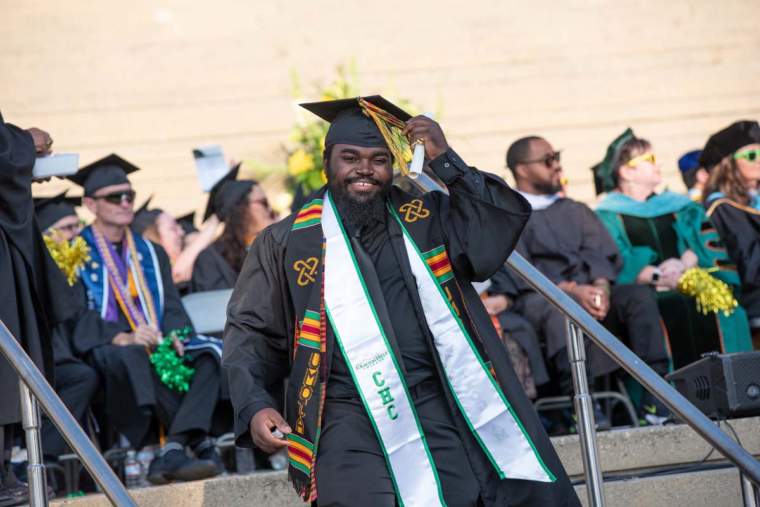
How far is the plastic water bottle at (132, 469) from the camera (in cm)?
1081.2
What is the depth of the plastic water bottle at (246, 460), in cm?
1142.2
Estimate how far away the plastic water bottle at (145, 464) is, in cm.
1083.6
